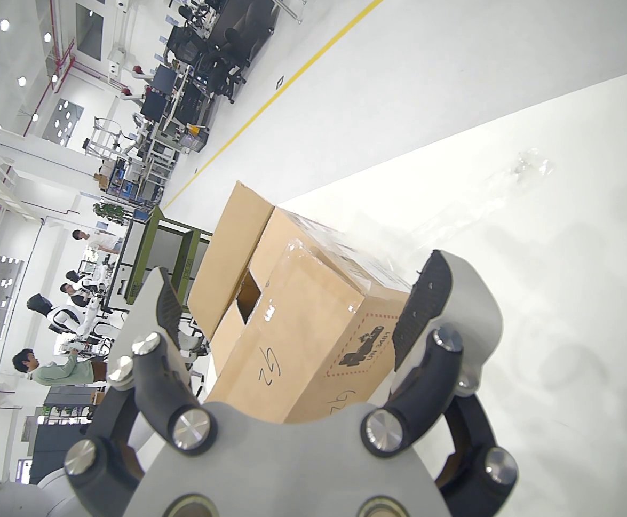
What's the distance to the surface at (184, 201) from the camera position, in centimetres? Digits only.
399.7
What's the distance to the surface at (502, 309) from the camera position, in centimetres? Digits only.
29.6
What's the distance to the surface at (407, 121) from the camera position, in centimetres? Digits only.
121.2
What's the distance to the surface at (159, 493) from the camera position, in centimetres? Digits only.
4.6
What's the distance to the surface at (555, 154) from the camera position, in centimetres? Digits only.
28.5
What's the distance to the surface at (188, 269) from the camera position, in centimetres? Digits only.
185.1
